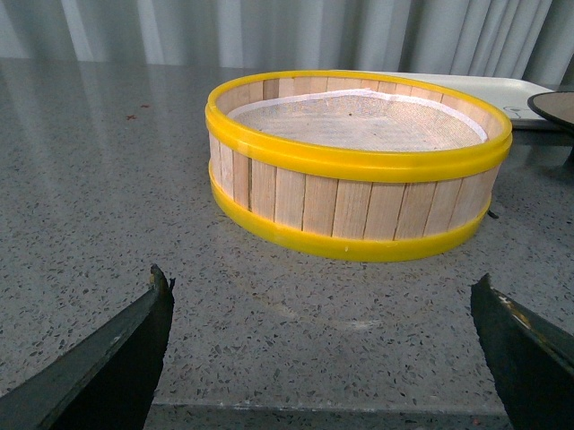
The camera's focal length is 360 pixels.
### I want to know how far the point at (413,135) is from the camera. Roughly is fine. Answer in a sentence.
I'd say 32 cm.

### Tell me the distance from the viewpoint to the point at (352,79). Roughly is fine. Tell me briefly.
36 cm, roughly.

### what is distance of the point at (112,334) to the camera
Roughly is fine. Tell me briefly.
Maybe 8 cm.

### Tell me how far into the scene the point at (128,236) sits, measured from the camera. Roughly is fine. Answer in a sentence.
That's 22 cm.

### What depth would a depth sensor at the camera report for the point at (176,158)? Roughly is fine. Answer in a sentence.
Its depth is about 32 cm.

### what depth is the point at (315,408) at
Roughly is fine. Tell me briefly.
Around 13 cm.

